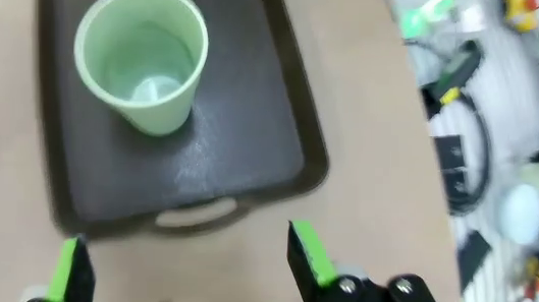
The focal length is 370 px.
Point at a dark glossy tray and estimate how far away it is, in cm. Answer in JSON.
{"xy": [250, 145], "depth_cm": 39.2}
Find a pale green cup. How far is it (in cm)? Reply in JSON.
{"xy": [141, 41], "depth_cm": 31.7}
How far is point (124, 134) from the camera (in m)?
0.383
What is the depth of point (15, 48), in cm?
40.0
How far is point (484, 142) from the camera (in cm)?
57.5
